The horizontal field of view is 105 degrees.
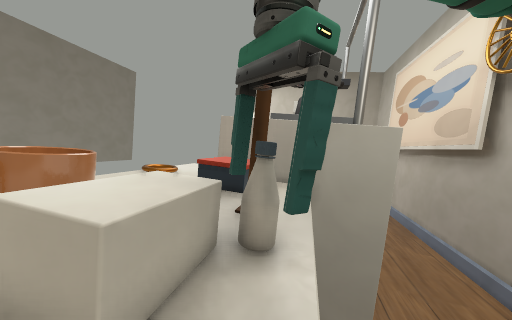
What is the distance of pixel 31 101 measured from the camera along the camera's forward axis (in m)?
4.271

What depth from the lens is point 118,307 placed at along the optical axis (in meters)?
0.109

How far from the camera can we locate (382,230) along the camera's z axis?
623mm

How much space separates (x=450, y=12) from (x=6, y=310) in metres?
4.091

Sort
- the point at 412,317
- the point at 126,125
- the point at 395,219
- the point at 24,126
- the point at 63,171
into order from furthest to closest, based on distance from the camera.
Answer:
the point at 126,125 → the point at 24,126 → the point at 395,219 → the point at 412,317 → the point at 63,171

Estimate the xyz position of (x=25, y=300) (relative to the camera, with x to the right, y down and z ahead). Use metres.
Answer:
(-0.130, 0.079, 0.111)

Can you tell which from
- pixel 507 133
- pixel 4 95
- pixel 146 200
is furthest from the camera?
pixel 4 95

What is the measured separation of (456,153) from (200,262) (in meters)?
2.963

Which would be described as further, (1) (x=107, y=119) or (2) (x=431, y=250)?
(1) (x=107, y=119)

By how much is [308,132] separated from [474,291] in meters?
2.436

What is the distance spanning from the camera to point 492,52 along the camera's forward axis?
171.0 centimetres

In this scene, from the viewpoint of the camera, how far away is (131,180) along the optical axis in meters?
0.185

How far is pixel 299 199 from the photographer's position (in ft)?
0.589

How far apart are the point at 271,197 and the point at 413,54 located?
4.526 m

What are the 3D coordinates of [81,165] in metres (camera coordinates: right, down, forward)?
(-0.224, 0.007, 0.252)

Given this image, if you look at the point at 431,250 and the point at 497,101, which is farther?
the point at 431,250

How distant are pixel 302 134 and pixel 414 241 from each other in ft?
10.164

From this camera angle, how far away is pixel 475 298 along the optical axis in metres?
1.476

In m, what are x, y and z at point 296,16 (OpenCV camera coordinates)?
(0.034, -0.120, 0.164)

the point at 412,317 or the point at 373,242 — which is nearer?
the point at 373,242

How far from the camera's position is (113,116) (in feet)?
19.969

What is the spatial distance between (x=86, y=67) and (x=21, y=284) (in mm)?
7178

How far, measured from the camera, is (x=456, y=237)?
78.75 inches
